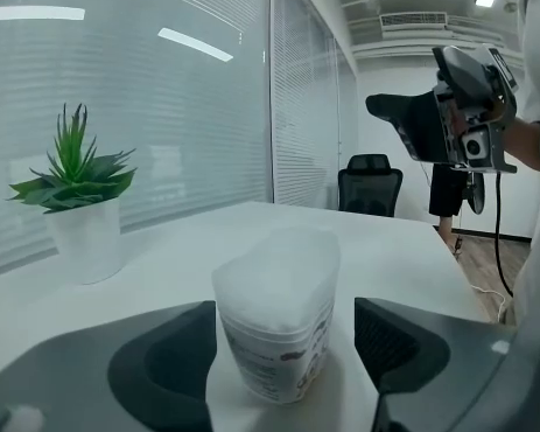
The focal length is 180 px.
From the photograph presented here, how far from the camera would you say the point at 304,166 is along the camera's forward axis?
1.039m

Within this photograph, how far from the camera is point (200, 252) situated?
10.19 inches

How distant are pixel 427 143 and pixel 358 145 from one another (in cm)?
267.8

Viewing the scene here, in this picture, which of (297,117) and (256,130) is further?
(297,117)

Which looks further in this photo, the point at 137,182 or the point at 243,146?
the point at 243,146

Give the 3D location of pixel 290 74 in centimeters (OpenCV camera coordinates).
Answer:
(9.6, -76.9, 79.7)

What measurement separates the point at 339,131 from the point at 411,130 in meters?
1.663

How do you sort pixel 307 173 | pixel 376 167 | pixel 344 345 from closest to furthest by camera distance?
pixel 344 345, pixel 307 173, pixel 376 167

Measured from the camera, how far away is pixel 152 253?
25.7cm

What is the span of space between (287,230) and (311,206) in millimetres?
935

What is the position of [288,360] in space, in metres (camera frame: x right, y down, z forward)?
(0.006, 0.059, 0.060)

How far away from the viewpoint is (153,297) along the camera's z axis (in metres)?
0.158

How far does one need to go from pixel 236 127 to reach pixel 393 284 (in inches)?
25.55

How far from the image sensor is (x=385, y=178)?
45.24 inches

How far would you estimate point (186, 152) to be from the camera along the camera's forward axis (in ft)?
1.559

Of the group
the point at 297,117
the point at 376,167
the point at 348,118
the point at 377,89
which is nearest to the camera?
the point at 297,117

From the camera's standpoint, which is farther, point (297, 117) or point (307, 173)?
point (307, 173)

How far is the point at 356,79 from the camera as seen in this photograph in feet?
6.769

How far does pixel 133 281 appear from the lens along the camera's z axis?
7.16 inches

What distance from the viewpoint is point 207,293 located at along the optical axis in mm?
167

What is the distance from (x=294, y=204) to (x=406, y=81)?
284.7cm

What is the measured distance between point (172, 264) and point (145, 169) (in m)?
0.307

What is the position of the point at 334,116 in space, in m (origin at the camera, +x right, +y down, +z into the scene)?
(0.555, -0.896, 1.379)
